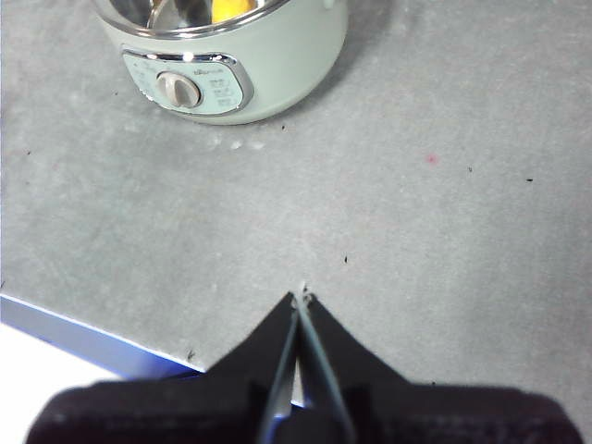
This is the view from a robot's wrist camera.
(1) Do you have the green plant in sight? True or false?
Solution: False.
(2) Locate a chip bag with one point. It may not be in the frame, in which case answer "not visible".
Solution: not visible
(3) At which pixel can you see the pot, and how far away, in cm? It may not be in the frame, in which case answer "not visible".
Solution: [269, 69], 37.8 cm
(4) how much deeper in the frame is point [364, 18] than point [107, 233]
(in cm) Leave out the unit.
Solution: 6.7
